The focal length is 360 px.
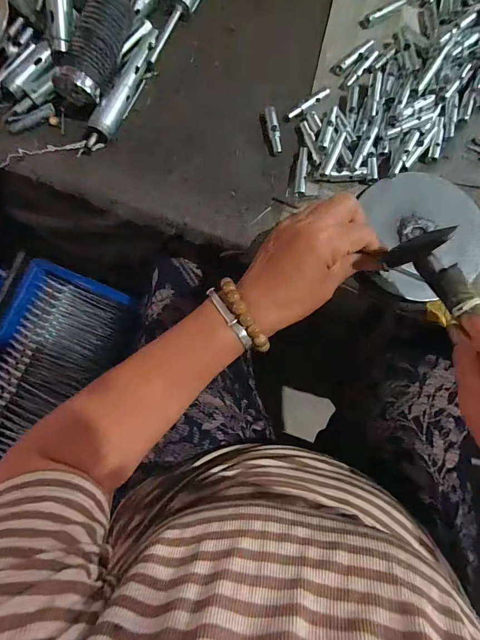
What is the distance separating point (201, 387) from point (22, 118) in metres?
0.338

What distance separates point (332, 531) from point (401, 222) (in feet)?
0.913

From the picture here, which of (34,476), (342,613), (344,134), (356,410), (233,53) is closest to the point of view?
(342,613)

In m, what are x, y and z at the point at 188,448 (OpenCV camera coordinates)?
(-0.063, 0.156, 0.436)

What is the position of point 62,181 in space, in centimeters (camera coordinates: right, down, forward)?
(-18.2, -14.2, 36.6)

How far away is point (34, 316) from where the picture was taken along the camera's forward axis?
0.588m

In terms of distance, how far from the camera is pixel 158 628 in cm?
19.7

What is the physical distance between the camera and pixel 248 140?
0.376 m

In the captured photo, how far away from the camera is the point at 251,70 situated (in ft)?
1.295

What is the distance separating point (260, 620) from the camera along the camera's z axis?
20.8 cm

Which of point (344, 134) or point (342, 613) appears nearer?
point (342, 613)

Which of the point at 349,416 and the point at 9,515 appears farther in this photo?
the point at 349,416

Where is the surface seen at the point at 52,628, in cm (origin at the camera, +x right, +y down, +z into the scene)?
(-9.7, 16.0, 18.6)

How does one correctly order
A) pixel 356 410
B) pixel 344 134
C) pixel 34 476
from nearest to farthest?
1. pixel 34 476
2. pixel 344 134
3. pixel 356 410

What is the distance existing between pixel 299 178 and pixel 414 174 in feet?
0.380

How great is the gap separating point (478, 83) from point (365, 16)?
0.144 meters

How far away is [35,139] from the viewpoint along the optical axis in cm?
37.6

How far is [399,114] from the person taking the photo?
353 mm

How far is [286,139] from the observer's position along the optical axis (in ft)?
1.230

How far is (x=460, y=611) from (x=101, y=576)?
0.792 feet

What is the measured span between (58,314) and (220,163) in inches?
15.47

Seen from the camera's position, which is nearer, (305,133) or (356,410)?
(305,133)

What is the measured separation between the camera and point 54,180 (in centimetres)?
36.8
